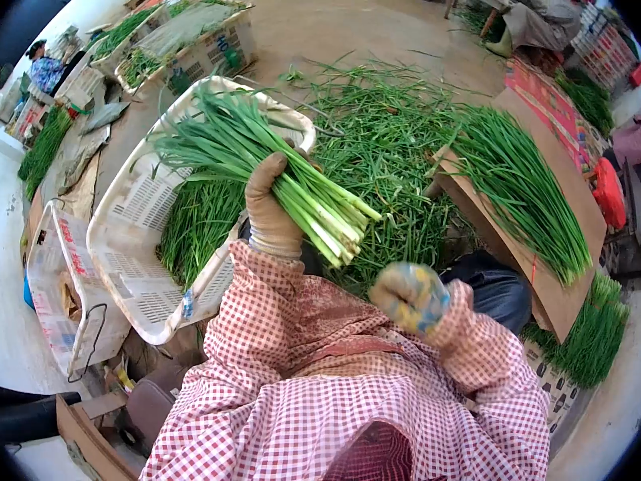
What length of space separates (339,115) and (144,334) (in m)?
1.026

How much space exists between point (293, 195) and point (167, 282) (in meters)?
0.753

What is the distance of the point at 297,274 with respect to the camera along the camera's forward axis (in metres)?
0.302

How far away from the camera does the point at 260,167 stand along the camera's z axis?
0.829 ft

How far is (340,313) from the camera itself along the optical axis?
0.457 m

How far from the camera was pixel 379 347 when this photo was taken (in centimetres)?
34.1

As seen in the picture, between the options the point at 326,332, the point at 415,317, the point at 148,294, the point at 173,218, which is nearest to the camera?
the point at 415,317

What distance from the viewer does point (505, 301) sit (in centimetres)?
36.9

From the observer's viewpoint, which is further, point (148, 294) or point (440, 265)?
point (440, 265)

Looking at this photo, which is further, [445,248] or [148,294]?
[445,248]

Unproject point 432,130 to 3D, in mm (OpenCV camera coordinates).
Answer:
(461, -447, 857)

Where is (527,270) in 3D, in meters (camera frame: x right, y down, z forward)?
(0.455, 0.069, 0.395)

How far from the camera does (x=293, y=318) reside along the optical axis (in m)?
0.321

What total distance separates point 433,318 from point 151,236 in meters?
0.975

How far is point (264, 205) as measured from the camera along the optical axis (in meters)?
0.270

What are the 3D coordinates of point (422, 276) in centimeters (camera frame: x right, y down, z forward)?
(11.5, 4.0, 25.7)

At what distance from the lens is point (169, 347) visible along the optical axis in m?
0.814

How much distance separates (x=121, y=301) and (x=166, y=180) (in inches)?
18.49

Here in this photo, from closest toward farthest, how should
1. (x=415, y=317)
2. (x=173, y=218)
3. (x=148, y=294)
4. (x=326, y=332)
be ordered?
(x=415, y=317)
(x=326, y=332)
(x=148, y=294)
(x=173, y=218)

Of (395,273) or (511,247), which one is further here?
(511,247)

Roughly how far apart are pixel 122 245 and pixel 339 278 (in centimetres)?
76.0

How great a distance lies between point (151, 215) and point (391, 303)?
2.938 ft

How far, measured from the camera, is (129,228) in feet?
2.260
